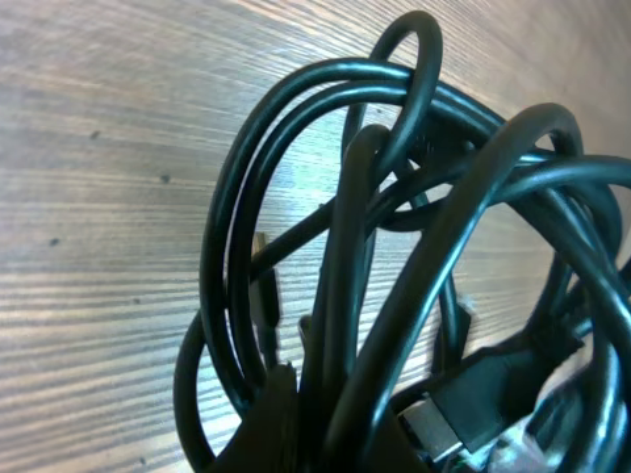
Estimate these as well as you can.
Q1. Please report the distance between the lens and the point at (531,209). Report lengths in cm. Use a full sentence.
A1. The z-distance from the camera to the point at (531,209) is 10.0 cm.

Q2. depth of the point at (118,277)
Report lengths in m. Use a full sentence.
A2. Along the camera's viewing axis, the point at (118,277) is 0.191 m out.

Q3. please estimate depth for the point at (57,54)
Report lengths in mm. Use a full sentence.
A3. The camera sees the point at (57,54) at a depth of 152 mm.

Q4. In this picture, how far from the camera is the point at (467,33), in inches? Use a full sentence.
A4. From the viewpoint of this photo, the point at (467,33) is 11.7 in away.

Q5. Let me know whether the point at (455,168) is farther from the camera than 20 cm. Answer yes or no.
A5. No.

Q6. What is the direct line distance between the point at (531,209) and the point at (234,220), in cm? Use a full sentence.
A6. The 3D distance between the point at (531,209) and the point at (234,220) comes to 7.5 cm.

